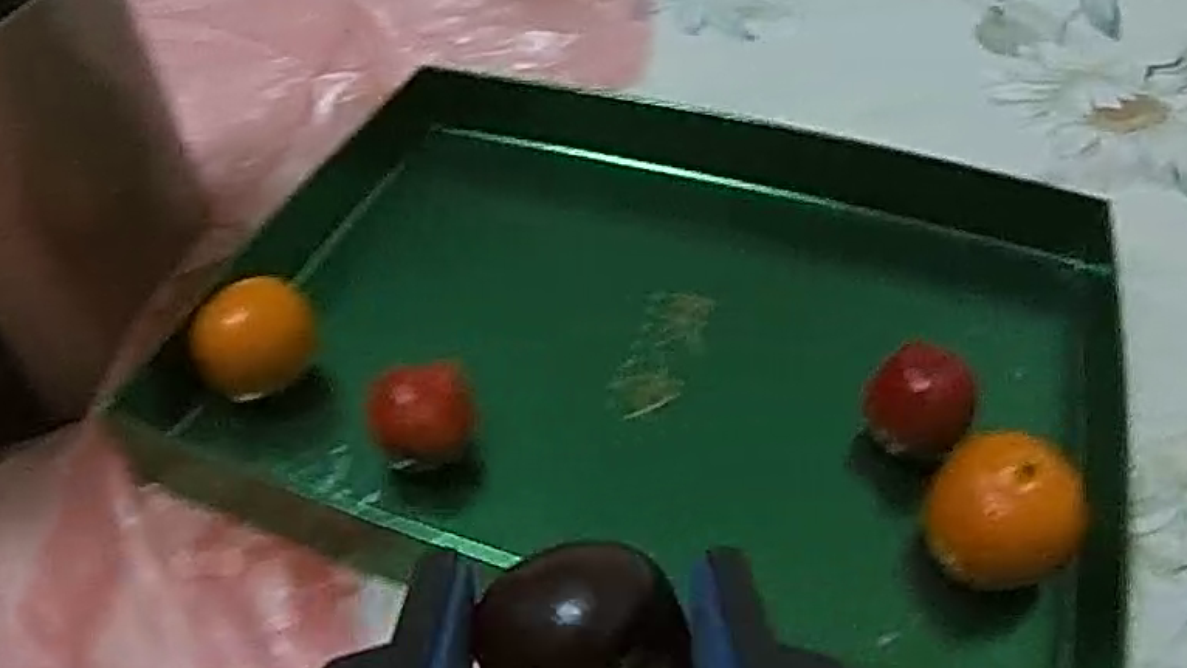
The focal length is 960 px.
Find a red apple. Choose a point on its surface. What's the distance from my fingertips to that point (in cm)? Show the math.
Where the fingertips would meet: pixel (590, 587), depth ≈ 12.9 cm
Red apple: pixel (919, 402), depth ≈ 26.5 cm
Forward = object depth − fingertip depth = 26.5 − 12.9 = 13.6 cm
Right of the fingertips ≈ 9.7 cm
Down from the fingertips ≈ -1.4 cm
Total distance = √(forward² + right² + down²) = √(13.6² + 9.7² + (-1.4)²) = 16.8 cm
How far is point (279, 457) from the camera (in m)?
0.293
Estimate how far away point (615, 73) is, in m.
0.431
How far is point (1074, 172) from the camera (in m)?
0.375
